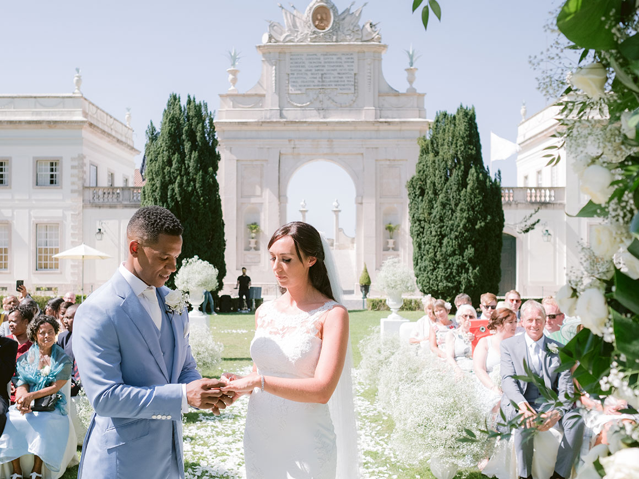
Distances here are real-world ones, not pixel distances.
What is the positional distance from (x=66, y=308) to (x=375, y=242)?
22.1 meters

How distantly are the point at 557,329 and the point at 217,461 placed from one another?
173 inches

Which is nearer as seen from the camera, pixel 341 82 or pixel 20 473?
pixel 20 473

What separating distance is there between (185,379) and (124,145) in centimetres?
3259

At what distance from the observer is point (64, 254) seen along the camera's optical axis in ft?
58.3

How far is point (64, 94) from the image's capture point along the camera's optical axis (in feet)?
91.6

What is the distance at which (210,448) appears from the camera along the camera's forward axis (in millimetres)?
6641

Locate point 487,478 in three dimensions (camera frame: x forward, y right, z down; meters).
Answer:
(5.66, 1.63, 2.32)

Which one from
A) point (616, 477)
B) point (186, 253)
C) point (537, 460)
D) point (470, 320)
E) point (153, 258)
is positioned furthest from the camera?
point (186, 253)

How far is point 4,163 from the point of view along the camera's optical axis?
27969 mm

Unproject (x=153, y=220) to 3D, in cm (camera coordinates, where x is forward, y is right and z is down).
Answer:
(277, -79, -9)

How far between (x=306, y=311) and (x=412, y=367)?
4.23m

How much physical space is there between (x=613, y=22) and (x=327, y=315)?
2367 mm

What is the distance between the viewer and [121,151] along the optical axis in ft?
110

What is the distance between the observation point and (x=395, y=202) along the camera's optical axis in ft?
94.3

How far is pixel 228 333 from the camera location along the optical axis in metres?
16.2

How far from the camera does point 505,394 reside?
5223mm

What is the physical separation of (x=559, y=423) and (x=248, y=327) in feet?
43.8

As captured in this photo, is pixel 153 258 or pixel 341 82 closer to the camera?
pixel 153 258

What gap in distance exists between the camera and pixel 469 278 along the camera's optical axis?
21.2 metres

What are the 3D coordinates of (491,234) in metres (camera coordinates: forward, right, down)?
(21.80, 6.45, -0.20)

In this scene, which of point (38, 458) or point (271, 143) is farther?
point (271, 143)

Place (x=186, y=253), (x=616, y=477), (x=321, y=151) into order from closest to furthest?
(x=616, y=477) < (x=186, y=253) < (x=321, y=151)
